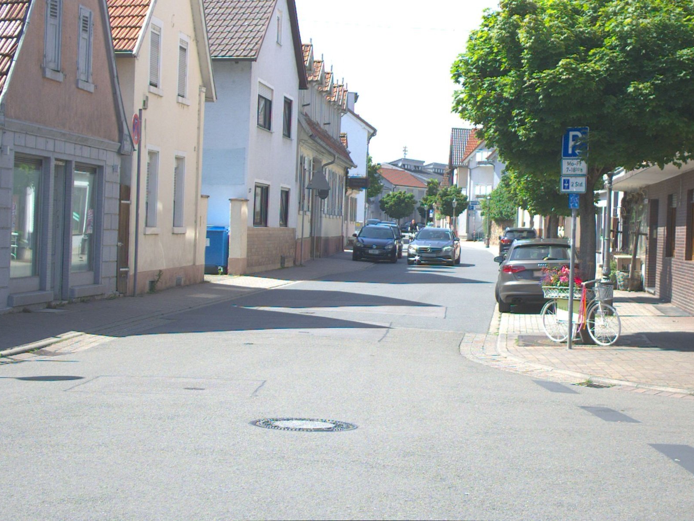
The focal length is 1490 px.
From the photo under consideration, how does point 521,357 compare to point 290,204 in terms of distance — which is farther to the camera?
point 290,204

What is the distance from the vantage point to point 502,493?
8317 mm

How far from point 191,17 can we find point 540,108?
43.0 ft

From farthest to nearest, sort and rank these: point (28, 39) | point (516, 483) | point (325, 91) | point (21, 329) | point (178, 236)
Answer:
point (325, 91), point (178, 236), point (28, 39), point (21, 329), point (516, 483)

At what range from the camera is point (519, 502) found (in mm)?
8044

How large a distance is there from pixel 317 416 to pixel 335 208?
47.9m

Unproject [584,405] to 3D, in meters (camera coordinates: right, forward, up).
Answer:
(2.22, 13.86, -1.34)

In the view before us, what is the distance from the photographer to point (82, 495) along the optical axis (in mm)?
7865

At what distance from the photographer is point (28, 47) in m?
21.5

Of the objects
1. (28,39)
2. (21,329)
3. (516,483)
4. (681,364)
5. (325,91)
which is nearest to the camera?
(516,483)

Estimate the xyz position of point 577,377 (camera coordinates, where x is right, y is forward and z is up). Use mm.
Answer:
(2724, 17524, -1363)

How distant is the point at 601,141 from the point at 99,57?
9317 millimetres

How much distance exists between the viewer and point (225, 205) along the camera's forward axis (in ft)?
134

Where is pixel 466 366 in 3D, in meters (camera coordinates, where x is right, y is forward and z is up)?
(1.43, 17.81, -1.26)

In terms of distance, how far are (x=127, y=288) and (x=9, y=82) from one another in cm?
710

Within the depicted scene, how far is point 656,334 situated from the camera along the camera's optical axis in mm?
22700

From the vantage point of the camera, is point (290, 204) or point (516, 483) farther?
point (290, 204)

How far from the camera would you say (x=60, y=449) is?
930 centimetres

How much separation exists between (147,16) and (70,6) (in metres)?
5.41

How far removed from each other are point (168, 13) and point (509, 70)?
10.4 m

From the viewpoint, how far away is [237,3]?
4313 cm

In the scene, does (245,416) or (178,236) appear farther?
(178,236)

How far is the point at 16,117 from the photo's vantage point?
21.1 metres
